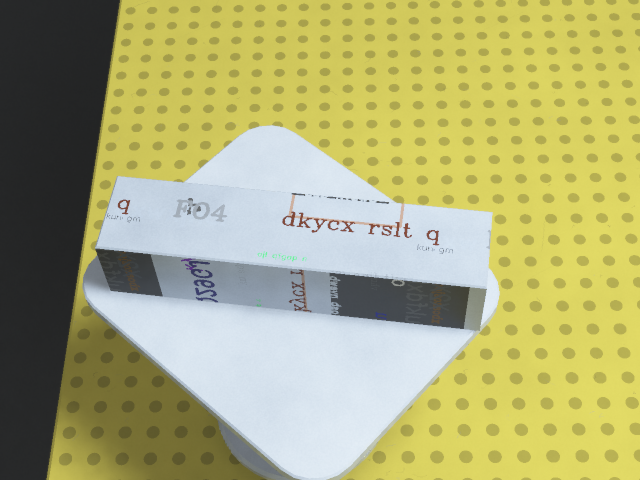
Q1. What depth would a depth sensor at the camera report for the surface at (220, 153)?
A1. ~0.578 metres.

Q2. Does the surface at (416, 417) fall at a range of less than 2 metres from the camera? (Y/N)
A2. Y.

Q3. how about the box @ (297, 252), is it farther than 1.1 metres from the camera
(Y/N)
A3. N.

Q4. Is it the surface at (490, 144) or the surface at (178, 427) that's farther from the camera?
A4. The surface at (490, 144).

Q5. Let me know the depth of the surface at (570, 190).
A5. ~0.723 metres.

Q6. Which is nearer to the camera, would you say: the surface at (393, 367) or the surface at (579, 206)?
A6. The surface at (393, 367).

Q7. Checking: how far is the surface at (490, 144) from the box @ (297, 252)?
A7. ~0.289 metres.

